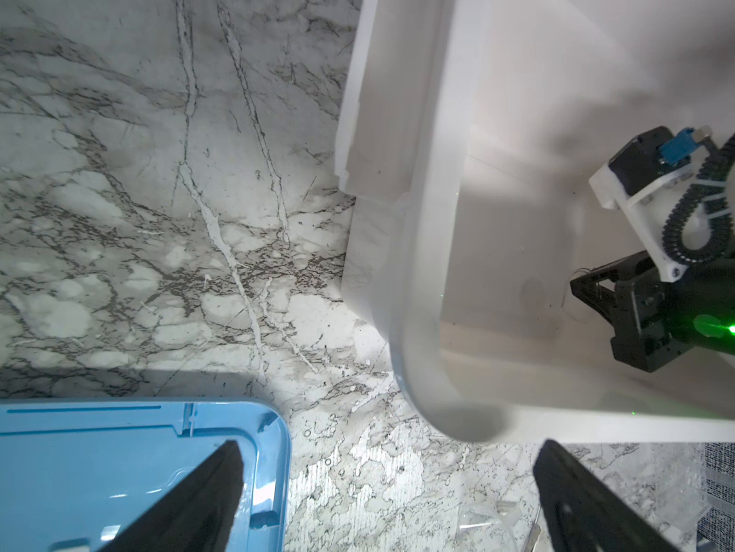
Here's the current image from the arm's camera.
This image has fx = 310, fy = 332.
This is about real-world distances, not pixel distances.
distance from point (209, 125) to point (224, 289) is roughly 108 millimeters
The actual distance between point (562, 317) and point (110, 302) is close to 423 millimeters.
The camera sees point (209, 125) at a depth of 227 millimeters.
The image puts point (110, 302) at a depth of 207 millimeters.
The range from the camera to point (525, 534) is 333 millimeters.
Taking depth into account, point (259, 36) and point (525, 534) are 520 millimeters apart.
